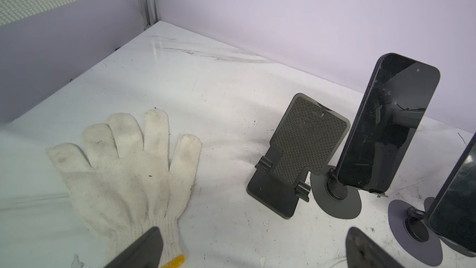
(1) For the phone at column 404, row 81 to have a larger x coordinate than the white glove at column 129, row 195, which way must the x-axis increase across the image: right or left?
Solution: Right
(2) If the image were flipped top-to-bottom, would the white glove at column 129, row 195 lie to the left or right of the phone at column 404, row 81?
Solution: Left
